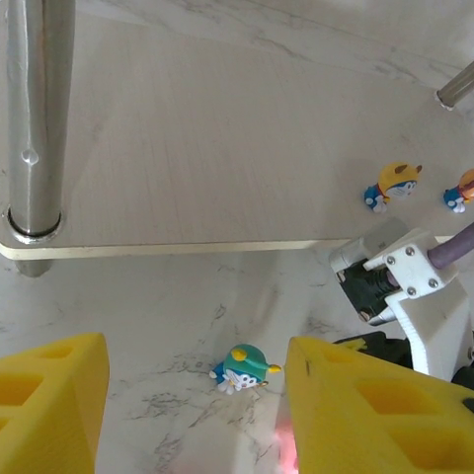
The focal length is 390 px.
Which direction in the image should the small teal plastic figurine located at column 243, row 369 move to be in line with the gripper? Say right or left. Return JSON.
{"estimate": "left"}

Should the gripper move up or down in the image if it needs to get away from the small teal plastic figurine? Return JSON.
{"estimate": "up"}

